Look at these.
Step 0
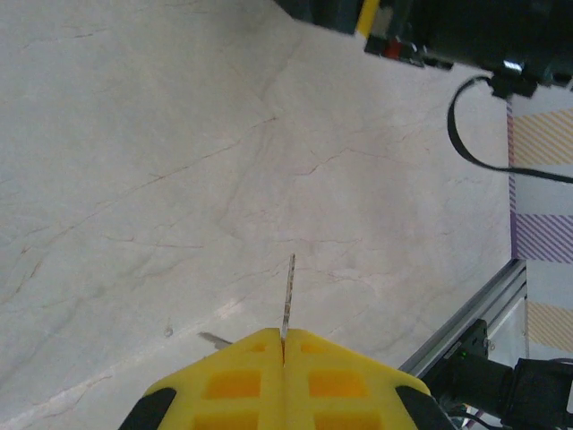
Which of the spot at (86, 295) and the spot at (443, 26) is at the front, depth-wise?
The spot at (443, 26)

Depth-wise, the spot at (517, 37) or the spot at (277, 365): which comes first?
The spot at (277, 365)

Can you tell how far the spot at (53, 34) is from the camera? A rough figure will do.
17 cm

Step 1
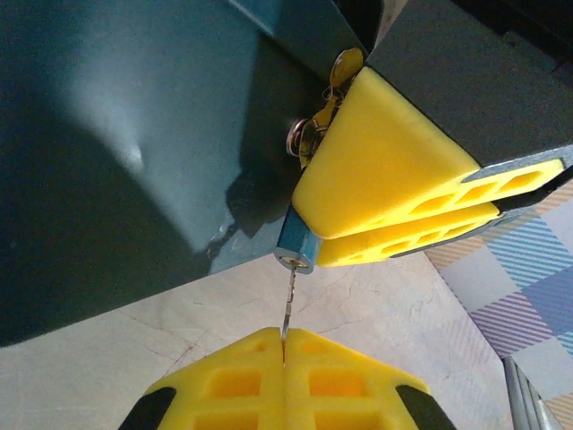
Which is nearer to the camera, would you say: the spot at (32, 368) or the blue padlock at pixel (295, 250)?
The blue padlock at pixel (295, 250)

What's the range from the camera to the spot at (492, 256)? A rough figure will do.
58 cm

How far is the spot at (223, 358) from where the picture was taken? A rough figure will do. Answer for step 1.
7 cm

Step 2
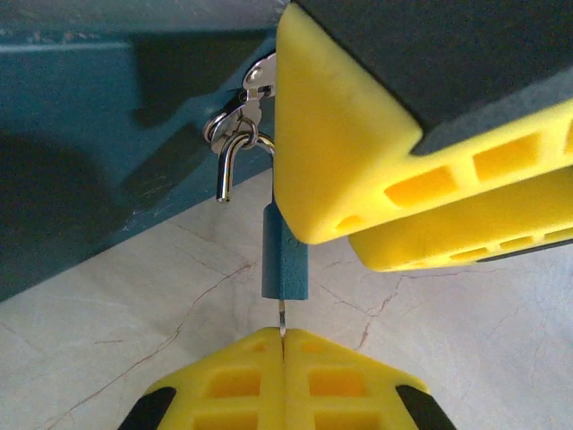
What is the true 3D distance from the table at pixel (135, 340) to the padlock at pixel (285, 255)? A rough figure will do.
5 cm

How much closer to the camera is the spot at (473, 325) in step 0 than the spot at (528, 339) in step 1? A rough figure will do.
8 cm

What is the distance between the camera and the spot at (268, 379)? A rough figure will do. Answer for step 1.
7 cm

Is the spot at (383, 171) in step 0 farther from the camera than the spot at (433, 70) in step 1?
Yes

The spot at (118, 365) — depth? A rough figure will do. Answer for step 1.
13 cm

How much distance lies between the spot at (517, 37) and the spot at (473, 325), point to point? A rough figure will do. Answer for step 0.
48 cm

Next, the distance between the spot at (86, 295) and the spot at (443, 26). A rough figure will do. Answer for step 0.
21 cm

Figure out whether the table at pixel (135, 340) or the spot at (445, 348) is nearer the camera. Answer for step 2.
The table at pixel (135, 340)

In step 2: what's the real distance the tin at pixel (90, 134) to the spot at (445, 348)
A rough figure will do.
16 cm

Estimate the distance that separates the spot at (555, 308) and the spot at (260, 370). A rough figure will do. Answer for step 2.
24 cm

